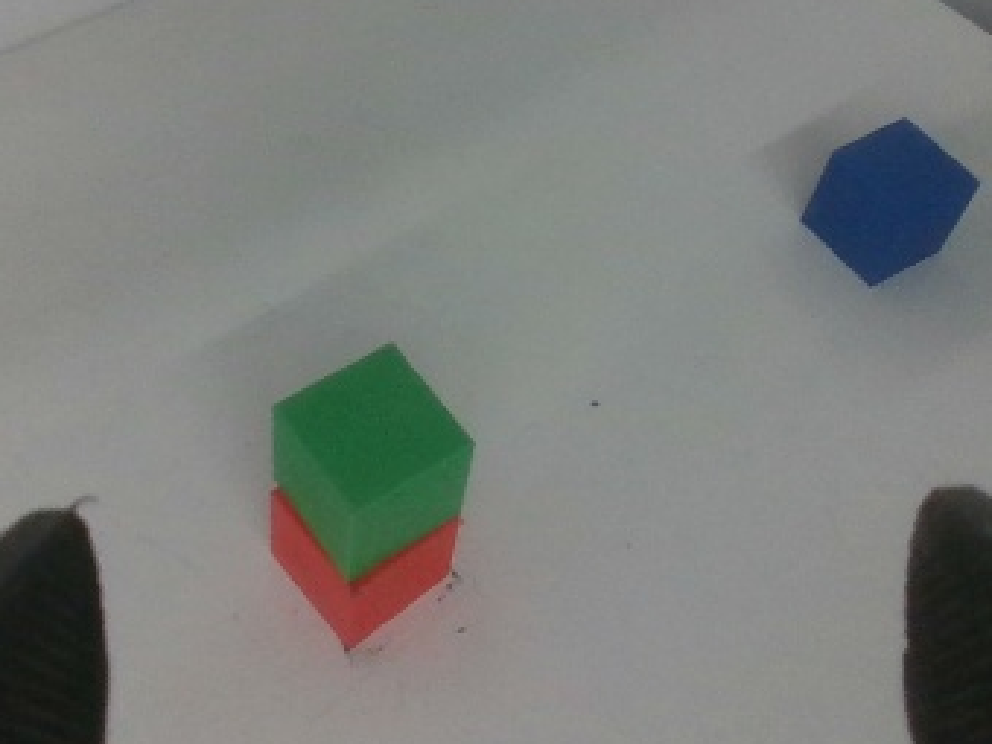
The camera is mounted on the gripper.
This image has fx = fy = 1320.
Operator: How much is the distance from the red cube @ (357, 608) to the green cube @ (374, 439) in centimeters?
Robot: 8.2 cm
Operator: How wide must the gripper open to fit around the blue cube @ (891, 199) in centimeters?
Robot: 7.2 cm
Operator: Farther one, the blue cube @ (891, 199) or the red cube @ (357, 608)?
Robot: the blue cube
